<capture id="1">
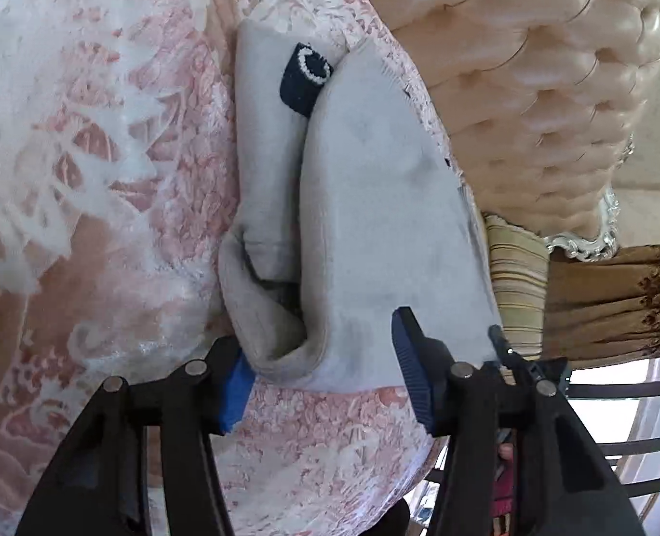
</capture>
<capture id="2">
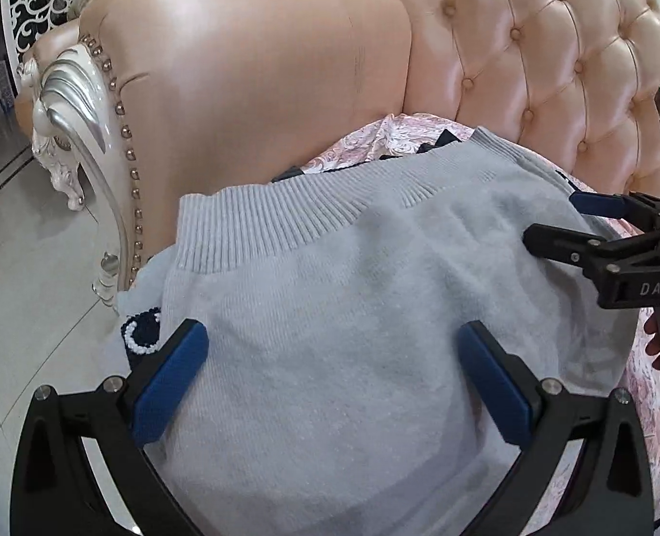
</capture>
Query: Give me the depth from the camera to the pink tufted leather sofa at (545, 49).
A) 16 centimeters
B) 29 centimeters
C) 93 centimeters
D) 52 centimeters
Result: B
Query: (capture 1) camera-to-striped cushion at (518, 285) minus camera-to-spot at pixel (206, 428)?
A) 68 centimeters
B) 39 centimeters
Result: A
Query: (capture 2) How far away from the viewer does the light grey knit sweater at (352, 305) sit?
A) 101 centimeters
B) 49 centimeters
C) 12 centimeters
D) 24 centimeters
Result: C
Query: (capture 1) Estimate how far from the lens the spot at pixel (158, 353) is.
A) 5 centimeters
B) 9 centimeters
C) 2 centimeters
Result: B
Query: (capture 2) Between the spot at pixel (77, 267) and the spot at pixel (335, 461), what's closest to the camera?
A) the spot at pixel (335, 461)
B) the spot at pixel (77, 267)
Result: A
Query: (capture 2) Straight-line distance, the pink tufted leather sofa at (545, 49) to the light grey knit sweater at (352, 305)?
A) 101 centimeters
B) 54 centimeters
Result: B
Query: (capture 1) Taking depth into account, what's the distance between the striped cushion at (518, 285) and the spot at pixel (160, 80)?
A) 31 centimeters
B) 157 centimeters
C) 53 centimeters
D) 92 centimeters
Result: D
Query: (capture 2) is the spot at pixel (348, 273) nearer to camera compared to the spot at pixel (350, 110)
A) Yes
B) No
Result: A
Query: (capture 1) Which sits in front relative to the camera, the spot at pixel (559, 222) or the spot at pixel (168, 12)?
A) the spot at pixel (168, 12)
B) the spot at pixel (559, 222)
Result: A
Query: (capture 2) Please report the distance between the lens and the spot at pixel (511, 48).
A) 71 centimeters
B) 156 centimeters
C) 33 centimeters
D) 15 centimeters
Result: C
